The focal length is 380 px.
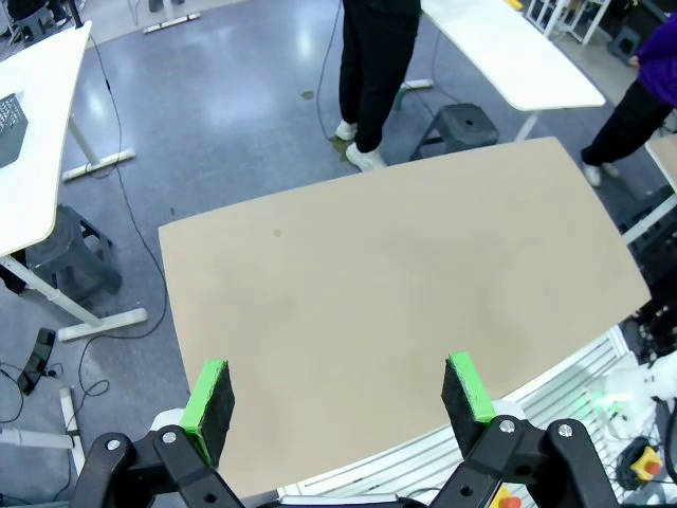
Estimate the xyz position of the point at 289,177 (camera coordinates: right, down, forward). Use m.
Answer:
(-0.256, -0.442, 1.977)

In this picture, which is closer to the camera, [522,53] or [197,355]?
[197,355]

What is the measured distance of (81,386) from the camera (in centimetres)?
140.1

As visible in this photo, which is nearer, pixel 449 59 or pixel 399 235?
pixel 399 235

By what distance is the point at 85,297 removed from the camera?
1.57 meters

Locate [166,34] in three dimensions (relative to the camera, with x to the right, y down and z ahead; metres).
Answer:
(-1.403, -1.857, 2.536)

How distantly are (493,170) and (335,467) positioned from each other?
82.6 cm

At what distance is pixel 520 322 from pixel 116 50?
3327 mm

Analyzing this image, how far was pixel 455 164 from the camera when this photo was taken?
0.96 metres

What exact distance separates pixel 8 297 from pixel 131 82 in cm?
168.3

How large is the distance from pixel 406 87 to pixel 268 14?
142.5 cm

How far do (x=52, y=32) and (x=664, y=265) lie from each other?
5.59 m

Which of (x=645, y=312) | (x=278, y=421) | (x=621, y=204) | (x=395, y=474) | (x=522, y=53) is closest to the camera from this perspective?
(x=278, y=421)

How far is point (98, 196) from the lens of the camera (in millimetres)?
1835

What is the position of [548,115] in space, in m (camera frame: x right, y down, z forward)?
(1.580, -1.093, 2.440)

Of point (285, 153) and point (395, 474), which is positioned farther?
point (285, 153)

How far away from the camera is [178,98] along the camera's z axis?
219.7 centimetres

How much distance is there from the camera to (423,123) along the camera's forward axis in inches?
88.54

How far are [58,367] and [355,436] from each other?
1.56m

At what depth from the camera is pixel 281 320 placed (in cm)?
74.6

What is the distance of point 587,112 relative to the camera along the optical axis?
2.55 m

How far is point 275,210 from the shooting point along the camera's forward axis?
0.85m

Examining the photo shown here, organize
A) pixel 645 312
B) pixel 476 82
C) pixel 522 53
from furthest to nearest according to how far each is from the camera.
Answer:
1. pixel 476 82
2. pixel 645 312
3. pixel 522 53
